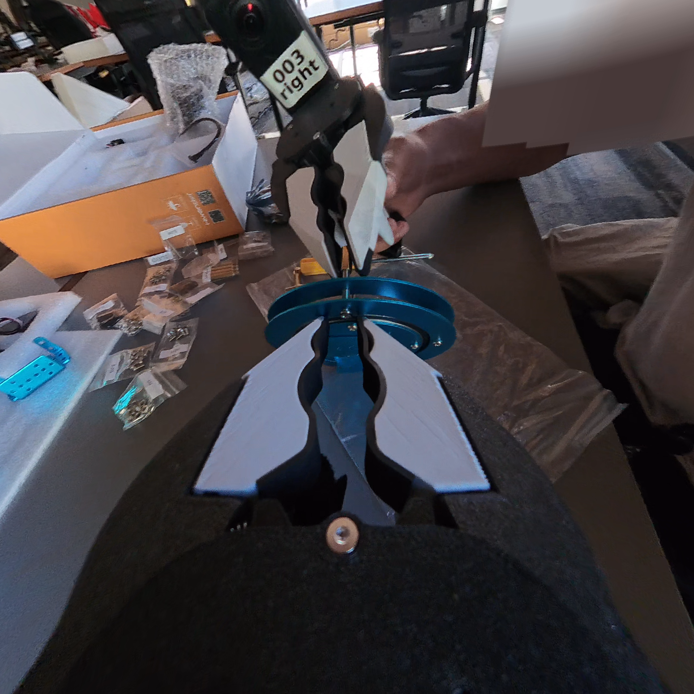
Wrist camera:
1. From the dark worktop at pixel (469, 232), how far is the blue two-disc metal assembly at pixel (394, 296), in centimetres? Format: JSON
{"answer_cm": 23.9}
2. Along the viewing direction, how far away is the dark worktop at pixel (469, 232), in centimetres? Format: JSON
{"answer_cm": 32.9}
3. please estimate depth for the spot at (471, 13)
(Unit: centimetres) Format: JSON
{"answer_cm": 150.7}
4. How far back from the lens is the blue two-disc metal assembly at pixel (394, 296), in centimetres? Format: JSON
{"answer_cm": 14.7}
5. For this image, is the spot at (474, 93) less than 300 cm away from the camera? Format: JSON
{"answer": true}
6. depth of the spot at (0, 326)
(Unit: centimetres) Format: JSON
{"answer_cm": 34.3}
